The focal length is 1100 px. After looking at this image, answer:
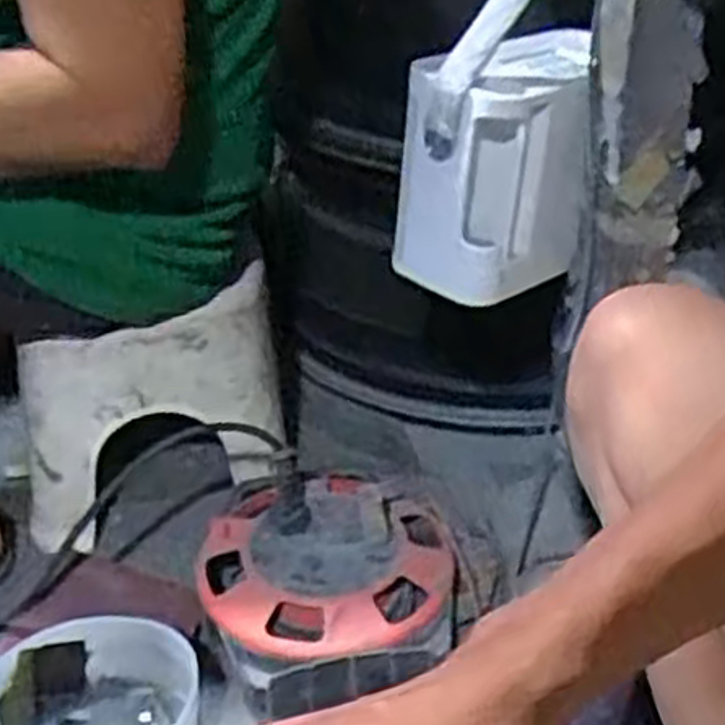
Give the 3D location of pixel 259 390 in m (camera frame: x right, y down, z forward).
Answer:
(-0.089, 0.025, 0.950)

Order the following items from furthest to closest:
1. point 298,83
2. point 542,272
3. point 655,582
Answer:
point 298,83 > point 542,272 > point 655,582

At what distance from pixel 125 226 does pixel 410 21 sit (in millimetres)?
311

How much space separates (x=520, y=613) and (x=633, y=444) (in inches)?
7.26

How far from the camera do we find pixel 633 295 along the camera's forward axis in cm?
58.2

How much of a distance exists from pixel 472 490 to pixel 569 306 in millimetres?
364

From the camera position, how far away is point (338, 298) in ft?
3.67

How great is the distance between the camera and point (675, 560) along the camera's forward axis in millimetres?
383

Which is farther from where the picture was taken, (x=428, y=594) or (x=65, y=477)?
(x=65, y=477)

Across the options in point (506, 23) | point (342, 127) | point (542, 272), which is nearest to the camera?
point (506, 23)

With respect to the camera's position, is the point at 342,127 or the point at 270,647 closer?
the point at 270,647

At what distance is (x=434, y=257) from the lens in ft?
2.53

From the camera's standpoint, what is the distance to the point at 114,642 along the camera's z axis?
0.80m

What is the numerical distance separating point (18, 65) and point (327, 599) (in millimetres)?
428

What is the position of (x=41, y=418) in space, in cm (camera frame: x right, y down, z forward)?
(-26.8, 4.7, 92.7)

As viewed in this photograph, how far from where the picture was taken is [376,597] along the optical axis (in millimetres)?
835

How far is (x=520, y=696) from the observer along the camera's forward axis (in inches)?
14.09

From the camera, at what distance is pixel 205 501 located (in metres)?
1.04

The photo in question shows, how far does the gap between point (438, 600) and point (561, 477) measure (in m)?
0.16

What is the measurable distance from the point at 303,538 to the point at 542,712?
52.3 centimetres

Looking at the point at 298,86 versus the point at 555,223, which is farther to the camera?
the point at 298,86

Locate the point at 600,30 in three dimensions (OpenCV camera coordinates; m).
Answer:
(0.153, -0.214, 0.700)

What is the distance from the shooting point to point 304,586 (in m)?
0.83
